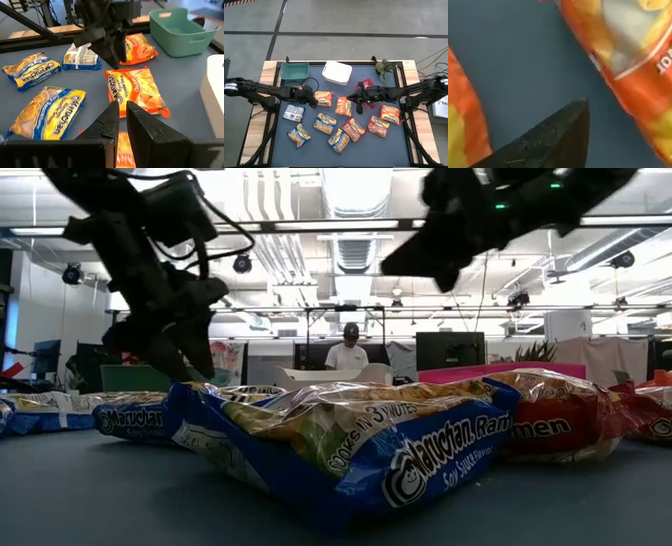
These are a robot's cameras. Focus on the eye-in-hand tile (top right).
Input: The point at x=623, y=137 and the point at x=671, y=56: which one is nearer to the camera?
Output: The point at x=671, y=56
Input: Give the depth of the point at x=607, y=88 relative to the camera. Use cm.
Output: Approximately 15.1 centimetres
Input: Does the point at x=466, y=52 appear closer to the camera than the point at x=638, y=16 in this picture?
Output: No
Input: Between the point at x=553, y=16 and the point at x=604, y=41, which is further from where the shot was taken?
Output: The point at x=553, y=16
